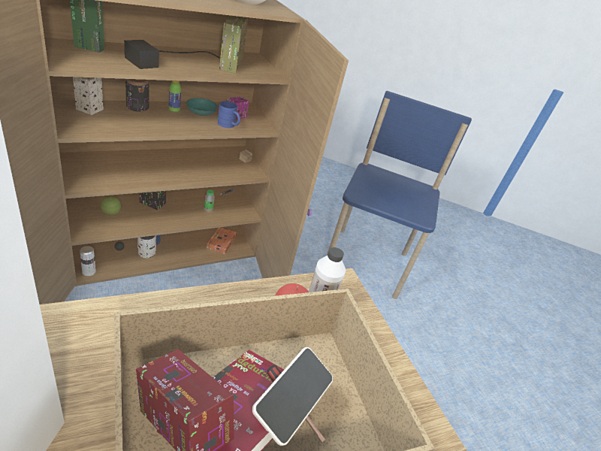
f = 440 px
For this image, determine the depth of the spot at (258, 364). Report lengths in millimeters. Around 717 millimeters.
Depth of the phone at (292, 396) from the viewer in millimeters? The phone at (292, 396) sits about 639 millimeters away.
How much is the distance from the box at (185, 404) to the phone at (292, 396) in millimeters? The distance is about 172 millimeters.
